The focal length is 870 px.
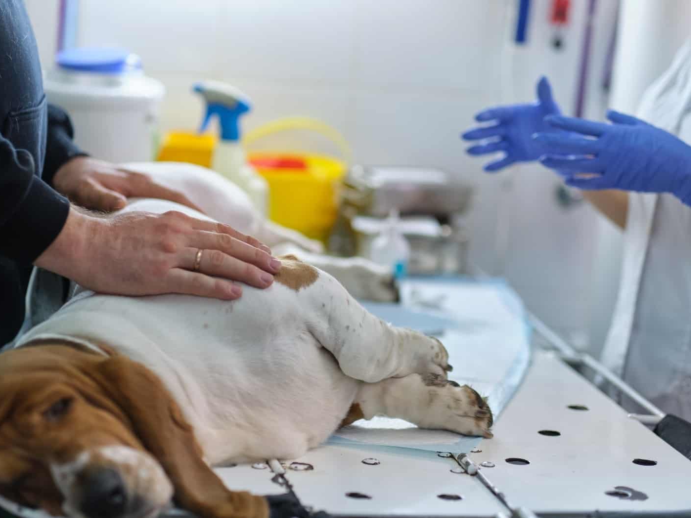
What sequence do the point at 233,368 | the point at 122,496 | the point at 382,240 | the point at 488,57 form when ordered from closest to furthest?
the point at 122,496 < the point at 233,368 < the point at 382,240 < the point at 488,57

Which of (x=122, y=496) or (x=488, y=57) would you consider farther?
(x=488, y=57)

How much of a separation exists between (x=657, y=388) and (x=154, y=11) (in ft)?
6.09

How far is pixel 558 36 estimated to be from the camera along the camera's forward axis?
290 centimetres

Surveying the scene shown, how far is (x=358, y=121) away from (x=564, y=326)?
1.07 m

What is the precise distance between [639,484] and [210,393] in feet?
1.87

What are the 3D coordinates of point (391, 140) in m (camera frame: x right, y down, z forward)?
(0.15, -0.40, 2.92)

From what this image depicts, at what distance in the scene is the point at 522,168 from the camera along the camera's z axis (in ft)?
9.73

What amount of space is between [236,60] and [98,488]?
2.12m

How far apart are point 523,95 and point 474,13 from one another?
31 centimetres

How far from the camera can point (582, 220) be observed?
3.02 m

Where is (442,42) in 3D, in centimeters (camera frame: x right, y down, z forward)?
(32, -72, 289)

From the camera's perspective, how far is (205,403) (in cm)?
108

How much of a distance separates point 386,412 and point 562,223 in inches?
75.3

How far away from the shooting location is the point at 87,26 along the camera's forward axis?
8.80 feet

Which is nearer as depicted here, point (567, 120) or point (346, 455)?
point (346, 455)

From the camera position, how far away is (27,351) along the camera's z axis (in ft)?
3.24

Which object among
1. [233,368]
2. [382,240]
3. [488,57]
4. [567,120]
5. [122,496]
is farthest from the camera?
[488,57]

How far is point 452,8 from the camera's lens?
2.87 metres

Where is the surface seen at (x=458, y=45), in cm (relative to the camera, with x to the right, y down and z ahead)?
(37, -71, 290)

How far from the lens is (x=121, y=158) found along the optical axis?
213 centimetres

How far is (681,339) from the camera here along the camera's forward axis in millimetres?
1789

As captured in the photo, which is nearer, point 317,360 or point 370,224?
point 317,360
